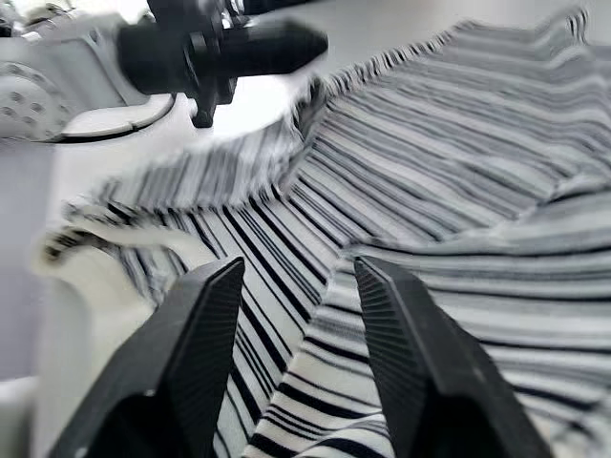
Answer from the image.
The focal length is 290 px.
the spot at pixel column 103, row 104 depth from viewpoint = 216 mm
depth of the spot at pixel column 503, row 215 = 161 mm
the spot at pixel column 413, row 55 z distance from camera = 336 mm
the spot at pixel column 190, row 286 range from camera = 74 mm
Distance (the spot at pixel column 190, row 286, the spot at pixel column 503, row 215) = 166 mm
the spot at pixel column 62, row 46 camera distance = 188 mm
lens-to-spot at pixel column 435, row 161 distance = 209 mm
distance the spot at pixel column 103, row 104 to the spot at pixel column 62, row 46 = 40 mm
